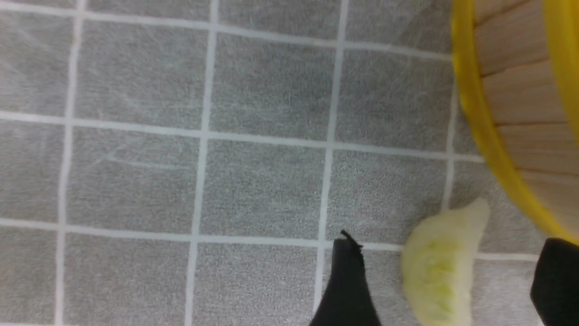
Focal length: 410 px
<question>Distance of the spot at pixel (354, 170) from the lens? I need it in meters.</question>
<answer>0.162 m</answer>
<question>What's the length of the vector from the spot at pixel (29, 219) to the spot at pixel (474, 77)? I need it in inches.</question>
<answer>6.8 in</answer>
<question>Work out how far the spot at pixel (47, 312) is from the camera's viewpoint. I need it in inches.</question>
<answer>5.9 in</answer>
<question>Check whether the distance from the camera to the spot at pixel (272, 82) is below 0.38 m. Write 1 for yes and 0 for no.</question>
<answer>1</answer>
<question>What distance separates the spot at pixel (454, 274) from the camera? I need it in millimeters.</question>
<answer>159 mm</answer>
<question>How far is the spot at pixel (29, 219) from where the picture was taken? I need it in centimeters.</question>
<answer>14.8 cm</answer>
